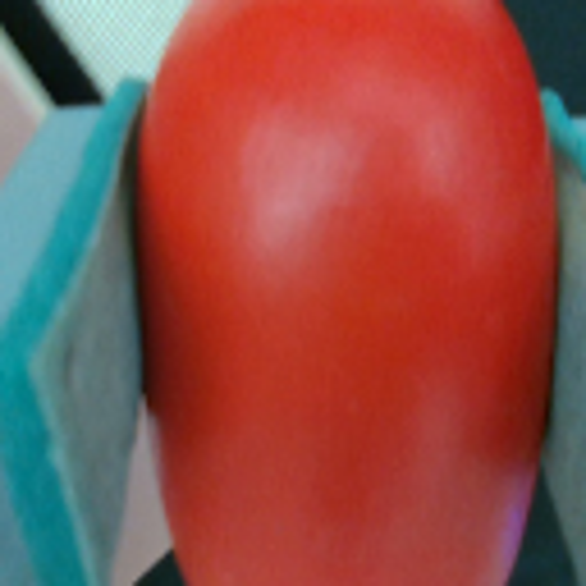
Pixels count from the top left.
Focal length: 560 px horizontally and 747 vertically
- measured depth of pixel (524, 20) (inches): 9.0
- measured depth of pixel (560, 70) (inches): 9.3
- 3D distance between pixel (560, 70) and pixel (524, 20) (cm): 2.3
